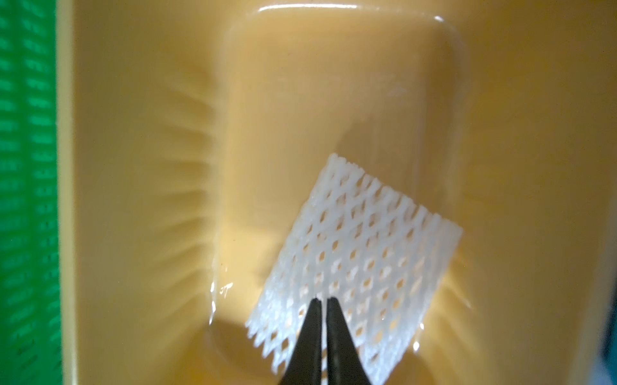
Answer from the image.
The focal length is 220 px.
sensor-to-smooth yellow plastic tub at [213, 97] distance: 4.8 in
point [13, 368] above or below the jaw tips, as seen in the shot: below
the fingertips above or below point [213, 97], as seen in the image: below
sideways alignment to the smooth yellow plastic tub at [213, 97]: left 2.4 in
